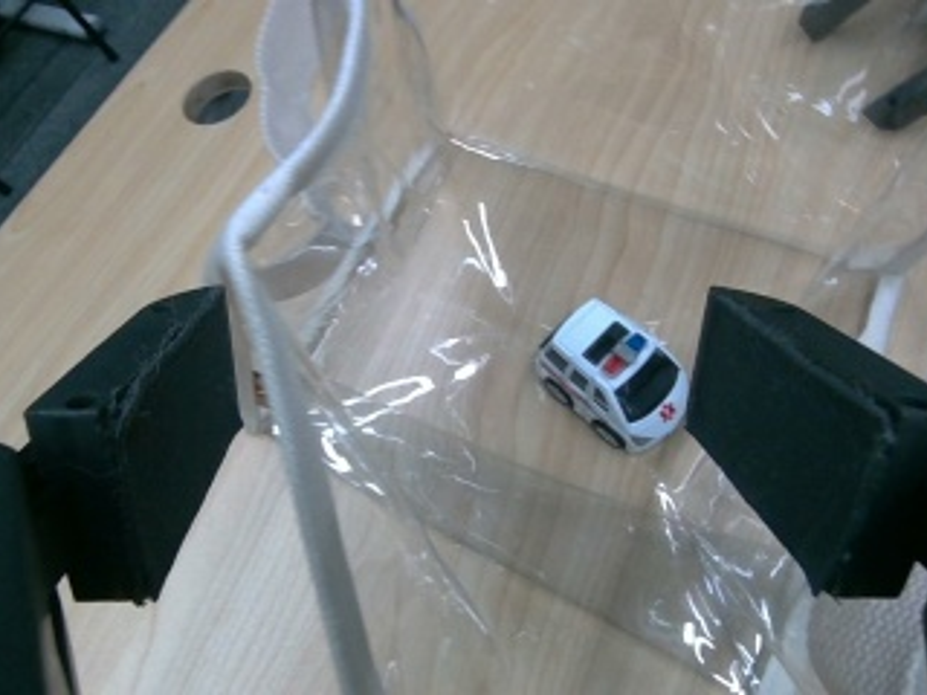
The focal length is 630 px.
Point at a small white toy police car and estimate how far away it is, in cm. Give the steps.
Location: (612, 372)
Edge pixels: (558, 328), (676, 427)
Apparent span = sqrt((676 - 558)^2 + (427 - 328)^2) = 154 px
Real span: about 6.3 cm
Distance = focal length * real span / apparent span = 630 * 6.3 / 154 = 25.8 cm
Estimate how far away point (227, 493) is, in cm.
29.9
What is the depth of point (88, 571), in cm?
7.4
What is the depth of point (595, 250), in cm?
31.9
